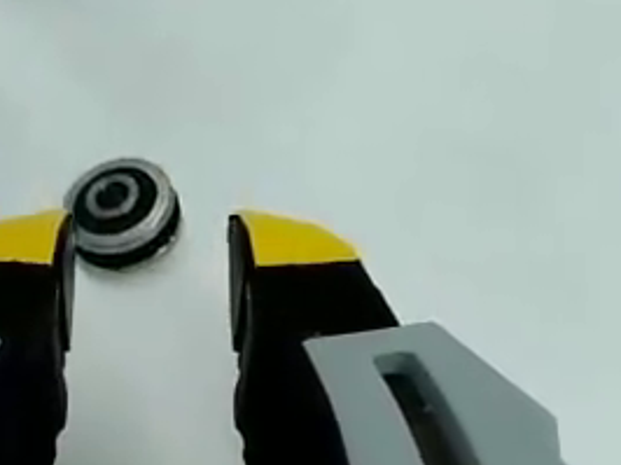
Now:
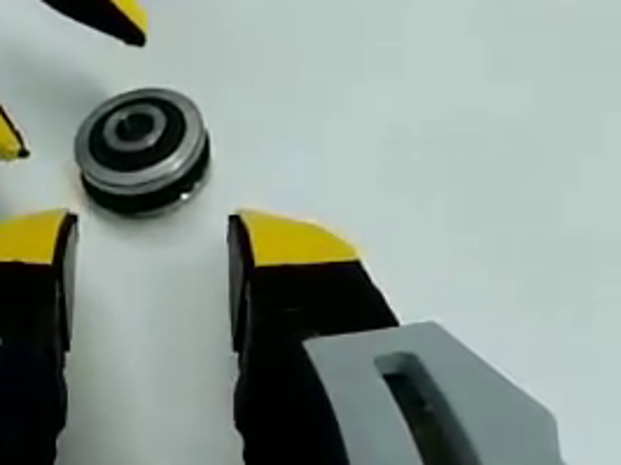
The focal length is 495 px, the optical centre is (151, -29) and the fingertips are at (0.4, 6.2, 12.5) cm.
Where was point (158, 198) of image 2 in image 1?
[137, 254]
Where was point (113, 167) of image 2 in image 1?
[95, 231]
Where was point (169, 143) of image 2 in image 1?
[143, 208]
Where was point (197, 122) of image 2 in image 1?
[167, 187]
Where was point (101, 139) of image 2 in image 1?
[84, 207]
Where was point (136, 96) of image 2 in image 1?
[113, 167]
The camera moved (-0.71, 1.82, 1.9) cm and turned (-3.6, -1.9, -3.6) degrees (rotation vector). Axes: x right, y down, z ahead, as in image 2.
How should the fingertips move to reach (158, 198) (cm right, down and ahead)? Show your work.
Match in image 1: (137, 254)
Lens distortion: too large to triangulate
Depth by eye ≈ 13.4 cm
Right of the camera ≈ 0.2 cm
Down from the camera ≈ 6.6 cm
From the fingertips = (right, down, depth) − fingertips = (0.2, 6.6, 13.4) − (0.4, 6.2, 12.5) = (-0.2, 0.4, 0.9) cm
Is that point where the fingertips would close? maybe
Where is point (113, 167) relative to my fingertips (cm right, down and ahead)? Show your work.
Match in image 1: (95, 231)
Lens distortion: too large to triangulate
Depth by eye ≈ 13.9 cm
Right of the camera ≈ -1.1 cm
Down from the camera ≈ 5.8 cm
From the fingertips = (right, down, depth) − fingertips = (-1.1, 5.8, 13.9) − (0.4, 6.2, 12.5) = (-1.5, -0.4, 1.4) cm
Is that point where the fingertips would close? maybe
